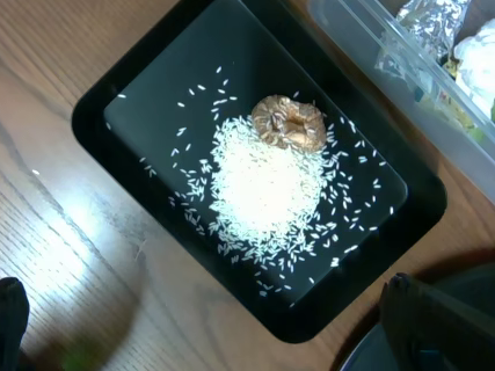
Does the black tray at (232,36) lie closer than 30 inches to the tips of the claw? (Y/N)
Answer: Y
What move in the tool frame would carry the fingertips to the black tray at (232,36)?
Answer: 0.9 inches right / 1.1 inches up / 10.4 inches forward
